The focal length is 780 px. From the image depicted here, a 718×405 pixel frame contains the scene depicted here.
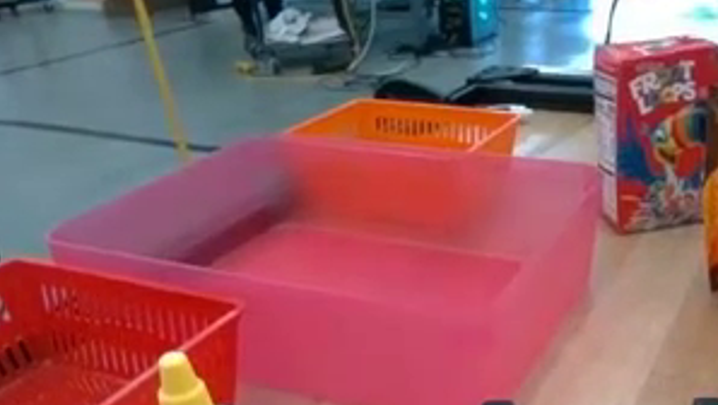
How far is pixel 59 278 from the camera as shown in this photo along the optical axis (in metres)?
0.420

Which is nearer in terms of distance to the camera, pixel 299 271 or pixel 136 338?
pixel 136 338

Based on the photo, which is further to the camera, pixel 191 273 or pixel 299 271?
pixel 299 271

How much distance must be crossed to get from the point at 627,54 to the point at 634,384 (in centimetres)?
22.2

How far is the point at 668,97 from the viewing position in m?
0.478

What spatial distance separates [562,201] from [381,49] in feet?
14.790

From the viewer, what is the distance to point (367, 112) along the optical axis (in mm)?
655

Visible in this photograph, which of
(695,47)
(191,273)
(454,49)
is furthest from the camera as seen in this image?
(454,49)

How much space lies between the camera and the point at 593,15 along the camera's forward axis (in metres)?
5.031

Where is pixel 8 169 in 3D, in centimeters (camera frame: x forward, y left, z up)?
(347.4, 135.8, 11.2)

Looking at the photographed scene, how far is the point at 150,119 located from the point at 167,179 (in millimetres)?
3492

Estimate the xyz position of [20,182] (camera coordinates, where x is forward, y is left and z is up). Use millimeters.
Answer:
(3303, 1251, 62)

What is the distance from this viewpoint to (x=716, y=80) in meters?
0.473

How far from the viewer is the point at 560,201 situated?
0.464 meters

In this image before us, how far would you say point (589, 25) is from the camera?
4.832 metres

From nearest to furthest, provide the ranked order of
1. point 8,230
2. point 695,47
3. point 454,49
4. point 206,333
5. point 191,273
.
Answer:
point 206,333 → point 191,273 → point 695,47 → point 8,230 → point 454,49

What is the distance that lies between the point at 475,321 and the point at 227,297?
12.0 centimetres

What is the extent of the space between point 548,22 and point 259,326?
496.0 centimetres

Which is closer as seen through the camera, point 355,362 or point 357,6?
point 355,362

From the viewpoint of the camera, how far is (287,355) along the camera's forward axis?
0.374 m

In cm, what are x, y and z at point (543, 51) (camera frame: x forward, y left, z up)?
(446.4, -105.4, 86.4)

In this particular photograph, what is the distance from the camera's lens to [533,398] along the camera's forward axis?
356mm

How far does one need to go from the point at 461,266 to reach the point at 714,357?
177 millimetres
